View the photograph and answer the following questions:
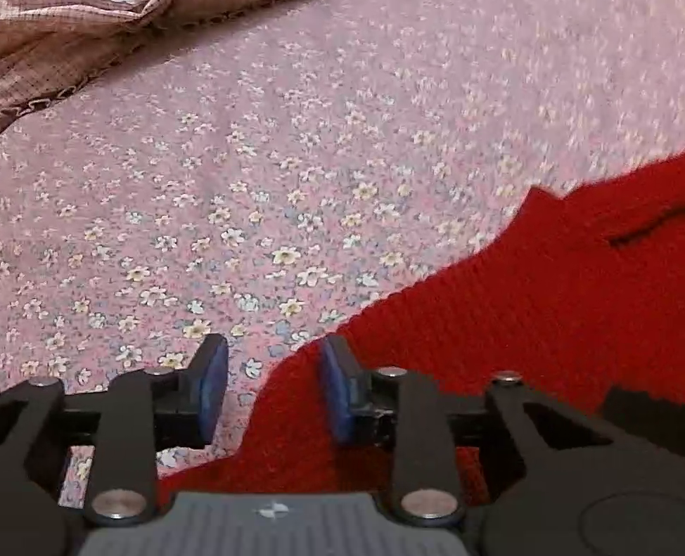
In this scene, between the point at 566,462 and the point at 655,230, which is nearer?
the point at 566,462

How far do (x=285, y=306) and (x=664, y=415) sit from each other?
14.3 centimetres

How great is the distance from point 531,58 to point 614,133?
89mm

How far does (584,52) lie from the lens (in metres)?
0.292

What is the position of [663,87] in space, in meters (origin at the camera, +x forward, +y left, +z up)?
(0.257, -0.196, 0.106)

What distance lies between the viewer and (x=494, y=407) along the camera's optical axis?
0.094 metres

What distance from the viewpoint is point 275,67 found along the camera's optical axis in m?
0.343

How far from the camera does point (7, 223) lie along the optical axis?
0.282 m

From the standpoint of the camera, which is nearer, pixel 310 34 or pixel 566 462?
pixel 566 462

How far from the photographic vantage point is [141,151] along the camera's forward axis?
0.999ft

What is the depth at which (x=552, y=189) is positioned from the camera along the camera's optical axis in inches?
8.75

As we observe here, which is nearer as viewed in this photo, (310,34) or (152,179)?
(152,179)

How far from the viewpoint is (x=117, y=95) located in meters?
0.366

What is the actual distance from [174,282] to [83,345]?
0.163 ft

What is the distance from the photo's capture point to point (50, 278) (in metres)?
0.238

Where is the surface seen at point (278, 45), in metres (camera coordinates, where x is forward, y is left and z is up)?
(0.364, 0.045, 0.173)

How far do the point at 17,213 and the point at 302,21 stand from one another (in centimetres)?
26.1
